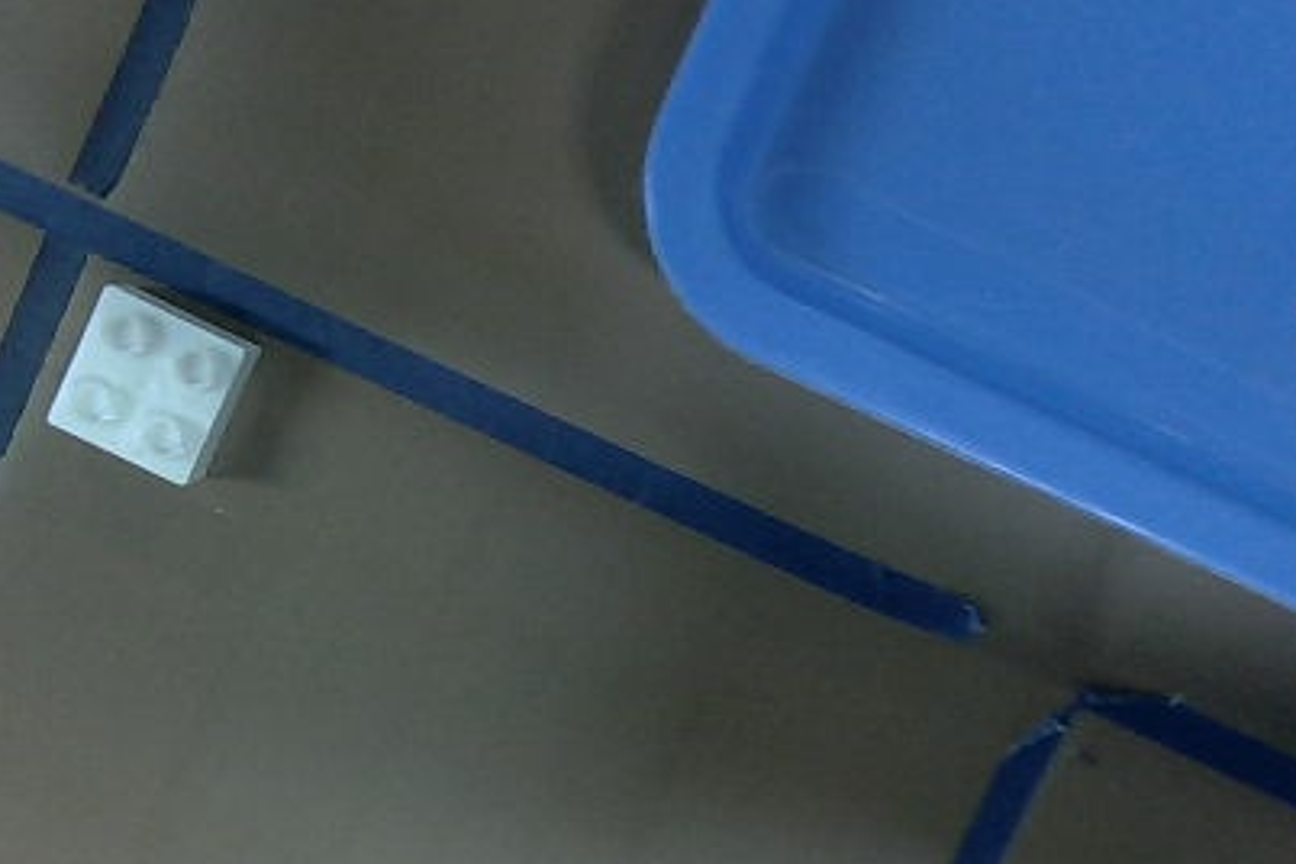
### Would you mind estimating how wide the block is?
3.5cm

